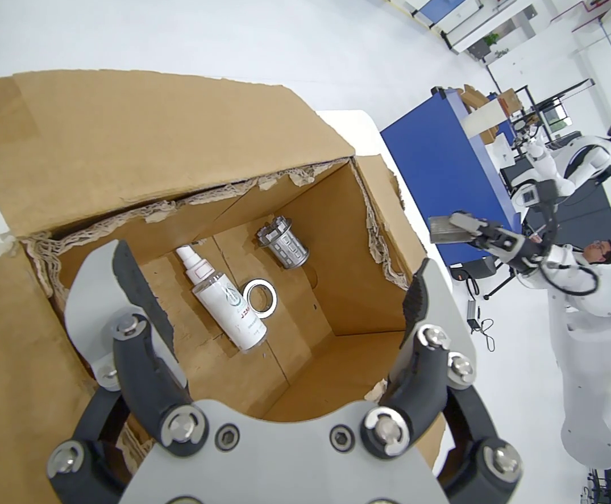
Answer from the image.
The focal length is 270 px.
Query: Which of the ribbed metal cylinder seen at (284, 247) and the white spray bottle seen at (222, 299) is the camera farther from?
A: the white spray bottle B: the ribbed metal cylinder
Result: B: the ribbed metal cylinder
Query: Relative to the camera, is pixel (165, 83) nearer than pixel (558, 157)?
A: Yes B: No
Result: A: Yes
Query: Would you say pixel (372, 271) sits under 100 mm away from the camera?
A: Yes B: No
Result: B: No
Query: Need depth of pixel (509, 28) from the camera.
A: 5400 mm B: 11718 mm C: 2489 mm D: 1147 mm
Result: A: 5400 mm
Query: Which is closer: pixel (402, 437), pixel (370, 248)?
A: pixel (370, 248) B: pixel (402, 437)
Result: B: pixel (402, 437)
